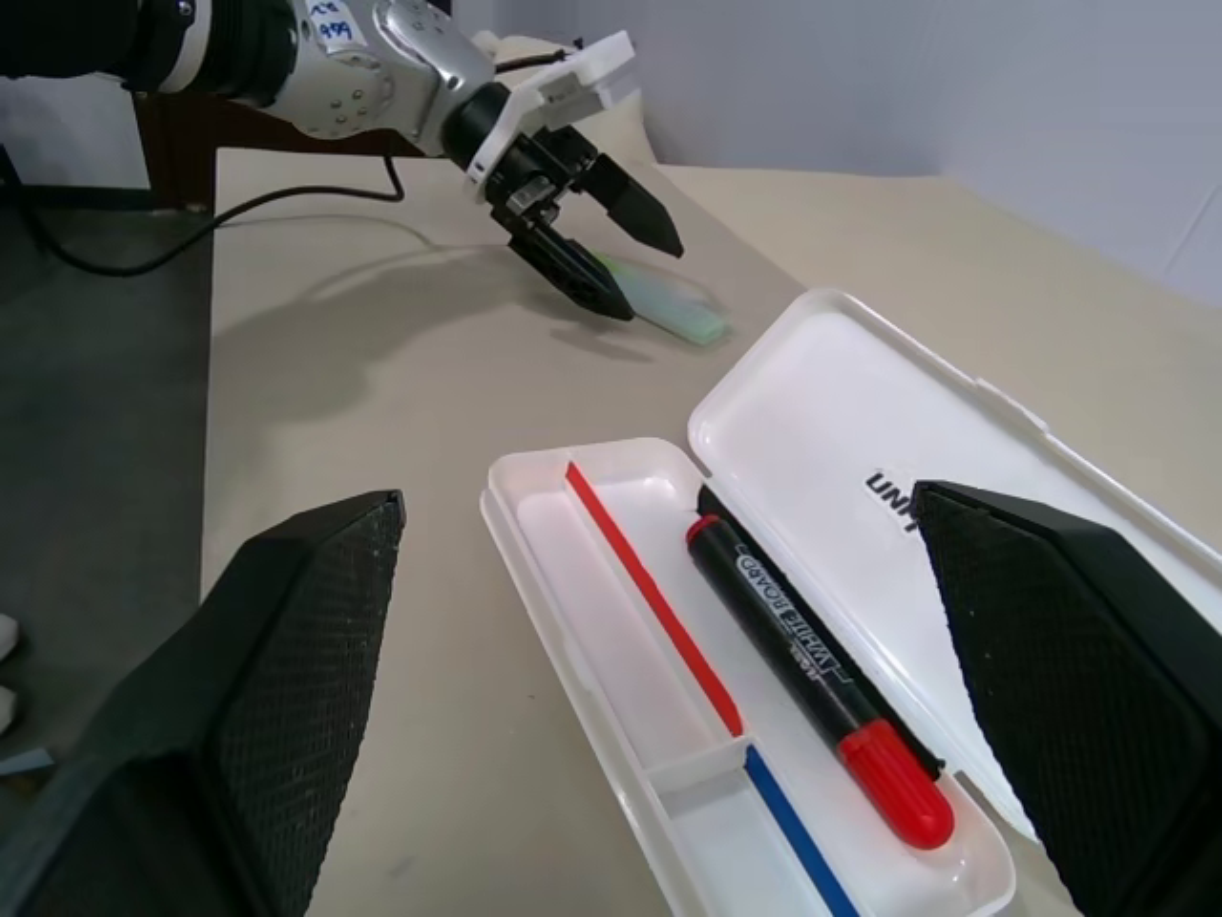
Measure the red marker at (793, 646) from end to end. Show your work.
True size ≈ 13.8 cm
Edge pixels: (699, 520), (940, 842)
Size in the image = sqrt((940 - 699)^2 + (842 - 520)^2) = 402 px
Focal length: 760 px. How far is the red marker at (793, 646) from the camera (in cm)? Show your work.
Distance = focal length * true size / size in the image = 760 * 13.8 / 402 = 26.1 cm
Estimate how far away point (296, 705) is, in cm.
6.6
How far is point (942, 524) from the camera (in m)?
0.094
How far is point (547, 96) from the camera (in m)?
0.397
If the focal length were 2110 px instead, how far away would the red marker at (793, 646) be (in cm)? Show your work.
Distance = focal length * true size / size in the image = 2110 * 13.8 / 402 = 72.4 cm
